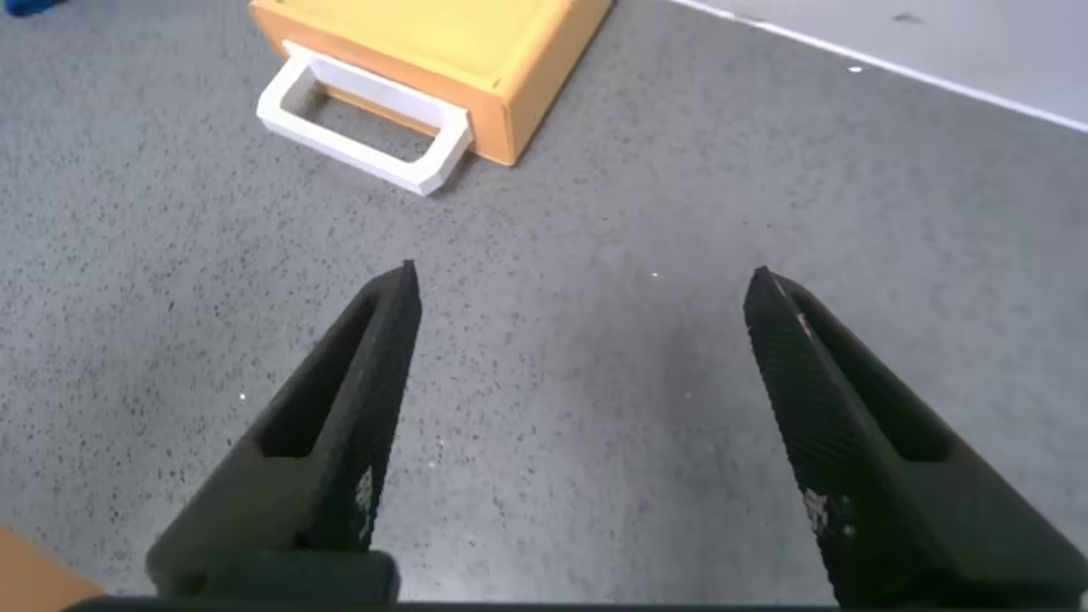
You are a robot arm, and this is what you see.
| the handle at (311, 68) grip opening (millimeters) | 62 |
